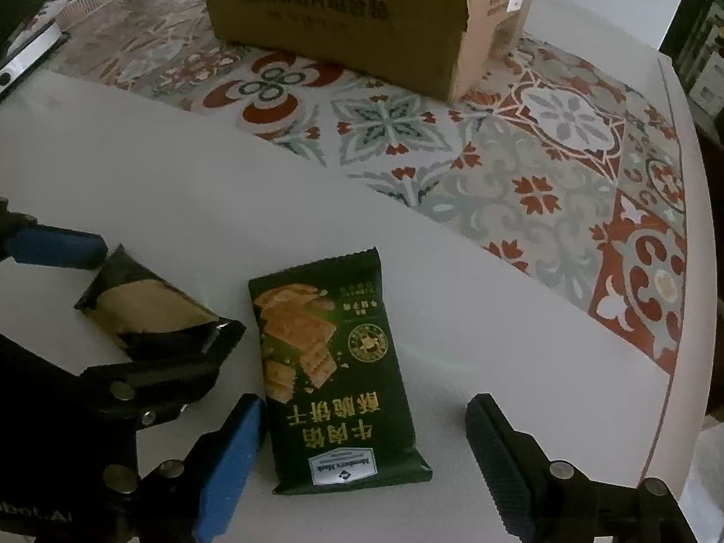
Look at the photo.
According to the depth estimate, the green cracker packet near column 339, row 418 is 10.8 centimetres from the camera.
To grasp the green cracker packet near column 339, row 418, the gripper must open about 4.5 centimetres.
